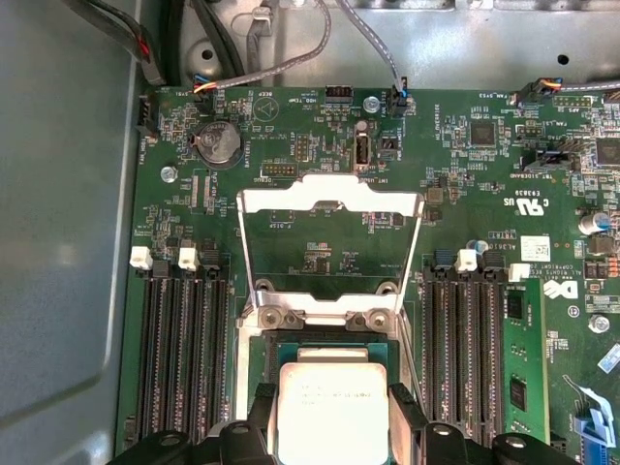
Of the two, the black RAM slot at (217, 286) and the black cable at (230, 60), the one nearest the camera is the black RAM slot.
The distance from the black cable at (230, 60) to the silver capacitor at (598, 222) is 19 centimetres.
